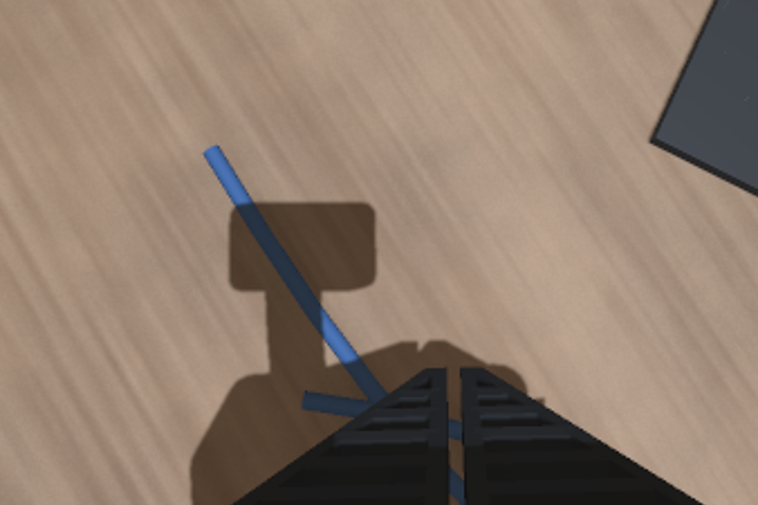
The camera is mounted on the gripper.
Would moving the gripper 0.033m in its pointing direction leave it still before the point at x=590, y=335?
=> yes
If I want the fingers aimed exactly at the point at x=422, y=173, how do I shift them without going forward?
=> left 0.01m / up 0.04m
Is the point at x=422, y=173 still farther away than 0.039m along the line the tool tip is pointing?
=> yes
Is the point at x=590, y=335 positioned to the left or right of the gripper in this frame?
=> right
